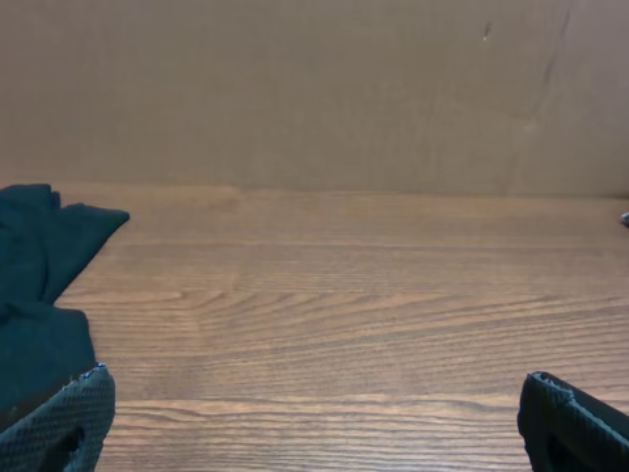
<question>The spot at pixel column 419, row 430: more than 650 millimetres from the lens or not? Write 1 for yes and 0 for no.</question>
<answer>0</answer>
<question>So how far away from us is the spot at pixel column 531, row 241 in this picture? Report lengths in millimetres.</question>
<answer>~523 millimetres</answer>
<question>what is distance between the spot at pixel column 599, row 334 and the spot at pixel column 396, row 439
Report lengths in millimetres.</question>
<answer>~233 millimetres</answer>
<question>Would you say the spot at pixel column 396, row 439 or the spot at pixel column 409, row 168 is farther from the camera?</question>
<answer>the spot at pixel column 409, row 168</answer>
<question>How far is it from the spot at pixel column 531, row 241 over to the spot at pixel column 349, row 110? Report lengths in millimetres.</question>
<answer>~285 millimetres</answer>
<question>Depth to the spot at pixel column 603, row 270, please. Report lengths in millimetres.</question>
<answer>~474 millimetres</answer>
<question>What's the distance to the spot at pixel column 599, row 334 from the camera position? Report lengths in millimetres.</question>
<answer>~378 millimetres</answer>
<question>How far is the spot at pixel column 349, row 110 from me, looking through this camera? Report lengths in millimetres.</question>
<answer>~562 millimetres</answer>
